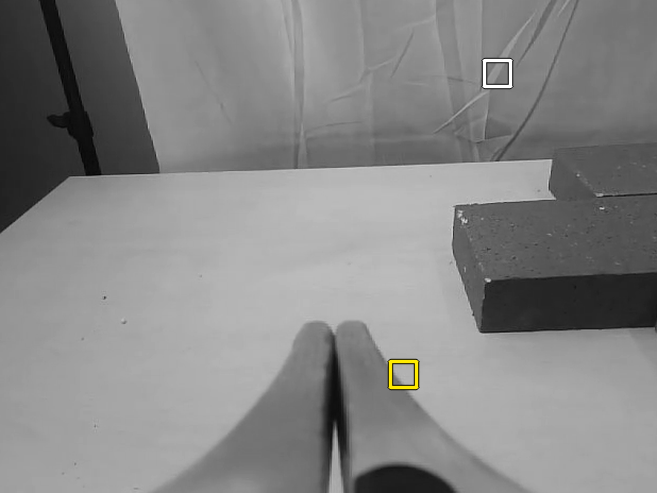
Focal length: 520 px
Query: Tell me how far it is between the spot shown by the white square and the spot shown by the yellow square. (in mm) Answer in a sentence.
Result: That's roughly 435 mm.
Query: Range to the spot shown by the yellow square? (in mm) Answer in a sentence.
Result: It's about 374 mm away.
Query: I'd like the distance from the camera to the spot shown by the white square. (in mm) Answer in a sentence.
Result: It's roughly 643 mm from the lens.
